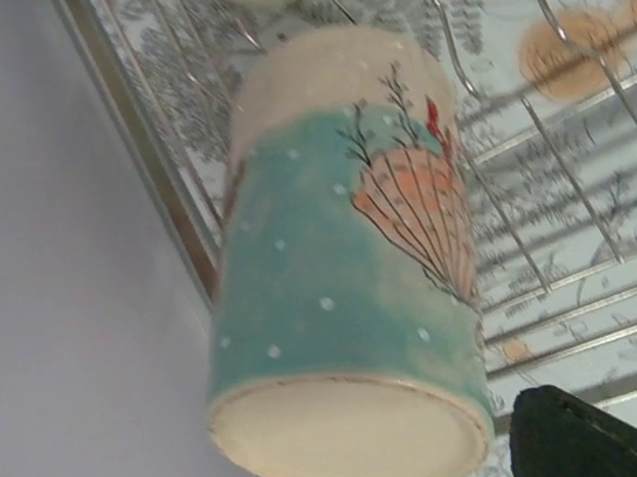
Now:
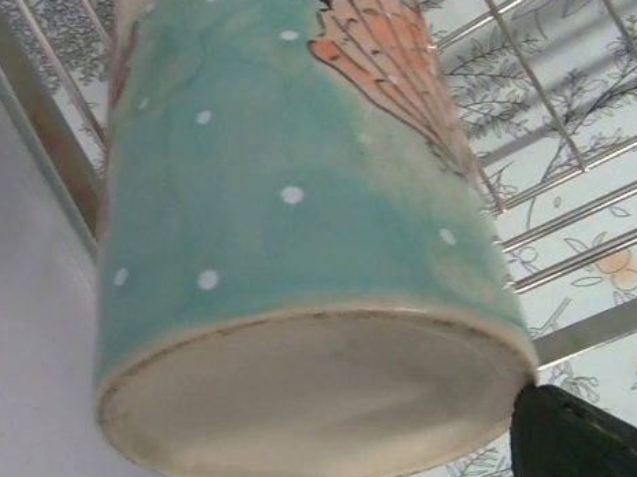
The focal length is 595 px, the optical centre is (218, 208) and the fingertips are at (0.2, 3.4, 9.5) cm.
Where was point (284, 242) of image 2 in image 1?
[319, 333]
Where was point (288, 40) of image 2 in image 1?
[338, 193]
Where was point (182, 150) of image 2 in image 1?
[266, 265]
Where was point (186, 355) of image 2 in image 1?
[261, 395]
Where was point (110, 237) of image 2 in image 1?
[221, 313]
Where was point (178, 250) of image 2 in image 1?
[260, 331]
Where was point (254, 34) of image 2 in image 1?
[316, 187]
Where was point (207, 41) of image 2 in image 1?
[286, 189]
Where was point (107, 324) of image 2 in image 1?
[216, 369]
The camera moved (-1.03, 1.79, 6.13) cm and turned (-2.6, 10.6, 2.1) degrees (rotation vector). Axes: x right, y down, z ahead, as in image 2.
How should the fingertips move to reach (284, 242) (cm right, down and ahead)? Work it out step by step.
Match in image 1: (319, 333)
Lens distortion: small
With the camera's turn undone = (319, 333) rotated by (2.6, -10.6, -2.1) degrees = (212, 302)
Shift in x = 212 - 284 = -72 px
Pixels from centre = 212 - 218 = -6 px
Depth = (focal length * move right - pixels from centre * move ahead) / shift = (595 * (-1.03) - (-6) * 6.13) / (-72) = (-612.85 - (-36.78)) / (-72) = -576.07 / (-72) = 8.0 cm
Right of the camera = (x - centre x) * depth / focal length = (284 - 218) * 8.0 / 595 = 0.9 cm
Down from the camera = (y - centre y) * depth / focal length = (242 - 208) * 8.0 / 595 = 0.5 cm
From the fingertips = (right, down, depth) - fingertips = (0.9, 0.5, 8.0) - (0.2, 3.4, 9.5) = (0.7, -2.9, -1.5) cm
Between the fingers? no
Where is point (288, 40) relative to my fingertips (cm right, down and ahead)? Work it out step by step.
Match in image 1: (338, 193)
Lens distortion: small
With the camera's turn undone = (338, 193) rotated by (2.6, -10.6, -2.1) degrees = (225, 164)
Shift in y = 164 - 40 = 124 px
Pixels from centre = 164 - 208 = -44 px
Depth = (focal length * move down - pixels from centre * move ahead) / shift = (595 * 1.79 - (-44) * 6.13) / 124 = (1065.05 - (-269.72)) / 124 = 1334.77 / 124 = 10.8 cm
Right of the camera = (x - centre x) * depth / focal length = (288 - 218) * 10.8 / 595 = 1.3 cm
Down from the camera = (y - centre y) * depth / focal length = (40 - 208) * 10.8 / 595 = -3.0 cm
From the fingertips = (right, down, depth) - fingertips = (1.3, -3.0, 10.8) - (0.2, 3.4, 9.5) = (1.1, -6.4, 1.3) cm
Between the fingers? no
